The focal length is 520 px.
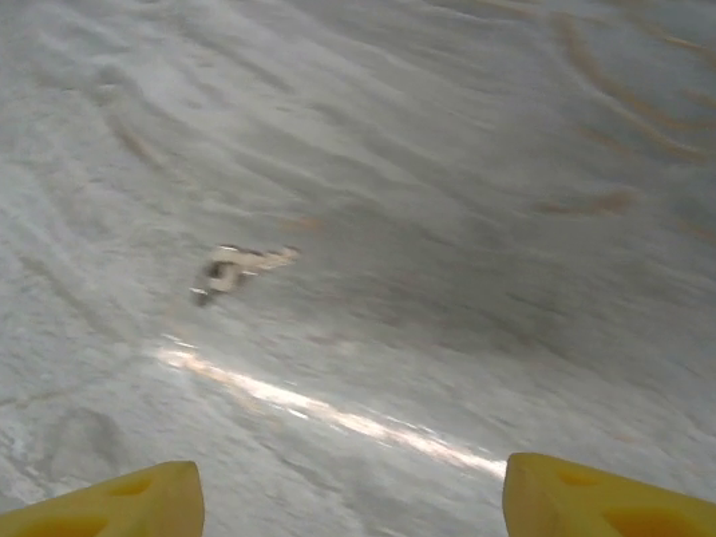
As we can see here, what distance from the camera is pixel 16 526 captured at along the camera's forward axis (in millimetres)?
67

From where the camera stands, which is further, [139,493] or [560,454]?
[560,454]

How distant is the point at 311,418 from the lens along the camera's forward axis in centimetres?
16.4

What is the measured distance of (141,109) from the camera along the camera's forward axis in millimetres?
163

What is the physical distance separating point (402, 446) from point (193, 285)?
8.3cm

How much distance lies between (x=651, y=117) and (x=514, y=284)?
5.5 cm

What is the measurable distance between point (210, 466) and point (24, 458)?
75 mm

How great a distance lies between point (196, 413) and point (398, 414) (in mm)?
67

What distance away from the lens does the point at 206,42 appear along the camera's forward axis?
0.16m

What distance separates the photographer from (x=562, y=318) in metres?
0.15

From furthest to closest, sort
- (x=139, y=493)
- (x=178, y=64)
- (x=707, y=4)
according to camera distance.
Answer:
(x=178, y=64) → (x=707, y=4) → (x=139, y=493)

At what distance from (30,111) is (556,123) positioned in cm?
16.5

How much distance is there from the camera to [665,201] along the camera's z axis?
139mm

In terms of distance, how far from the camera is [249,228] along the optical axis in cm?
16.1

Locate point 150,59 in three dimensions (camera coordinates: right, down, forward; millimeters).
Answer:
(-64, -65, 161)

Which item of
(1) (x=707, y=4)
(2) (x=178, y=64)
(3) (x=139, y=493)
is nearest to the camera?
(3) (x=139, y=493)

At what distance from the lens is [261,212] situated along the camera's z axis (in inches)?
6.28

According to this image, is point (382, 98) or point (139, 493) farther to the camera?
point (382, 98)

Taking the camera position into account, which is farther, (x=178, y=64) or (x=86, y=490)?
(x=178, y=64)

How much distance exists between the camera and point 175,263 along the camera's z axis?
167 mm

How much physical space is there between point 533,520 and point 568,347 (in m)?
0.07

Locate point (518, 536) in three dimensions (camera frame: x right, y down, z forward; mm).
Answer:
(27, 45, 87)

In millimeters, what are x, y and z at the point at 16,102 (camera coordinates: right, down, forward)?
(-114, -55, 171)
